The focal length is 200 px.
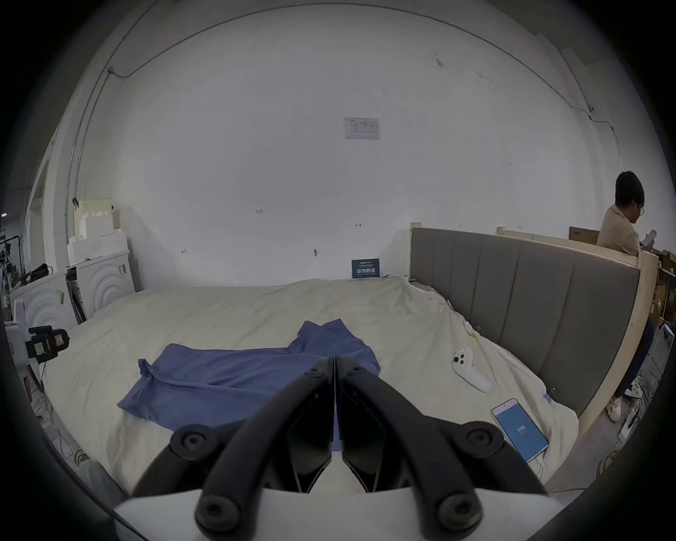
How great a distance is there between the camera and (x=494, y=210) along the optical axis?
3.957ft

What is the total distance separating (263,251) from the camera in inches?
47.59

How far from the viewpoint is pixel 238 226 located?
1162 millimetres

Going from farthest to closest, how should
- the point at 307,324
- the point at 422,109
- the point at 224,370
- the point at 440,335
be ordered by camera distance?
the point at 422,109 → the point at 307,324 → the point at 440,335 → the point at 224,370

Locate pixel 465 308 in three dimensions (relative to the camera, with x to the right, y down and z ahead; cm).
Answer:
(43.7, 12.8, 58.9)

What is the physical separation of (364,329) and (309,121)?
123.0 cm

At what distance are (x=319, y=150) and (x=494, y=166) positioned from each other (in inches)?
53.26

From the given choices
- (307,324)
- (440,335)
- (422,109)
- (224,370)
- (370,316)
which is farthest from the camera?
(422,109)

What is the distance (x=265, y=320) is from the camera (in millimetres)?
712

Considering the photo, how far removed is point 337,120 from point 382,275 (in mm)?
1051

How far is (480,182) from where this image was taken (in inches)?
45.51

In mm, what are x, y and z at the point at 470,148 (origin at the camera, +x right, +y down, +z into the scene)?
(983, -908, 1093)

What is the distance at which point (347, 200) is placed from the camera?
1165 mm

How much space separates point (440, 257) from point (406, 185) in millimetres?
611

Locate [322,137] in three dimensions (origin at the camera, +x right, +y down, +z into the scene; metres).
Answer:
(-0.097, -0.826, 1.063)

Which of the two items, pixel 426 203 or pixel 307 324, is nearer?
pixel 307 324

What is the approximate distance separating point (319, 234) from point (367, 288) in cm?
45.4

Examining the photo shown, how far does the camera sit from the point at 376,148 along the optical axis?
109.3 cm

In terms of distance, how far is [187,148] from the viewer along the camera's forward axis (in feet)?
3.271

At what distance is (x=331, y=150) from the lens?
108.7 centimetres

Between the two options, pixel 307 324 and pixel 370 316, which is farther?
pixel 370 316

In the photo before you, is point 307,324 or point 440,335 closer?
point 440,335

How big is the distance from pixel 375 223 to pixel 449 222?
536 millimetres
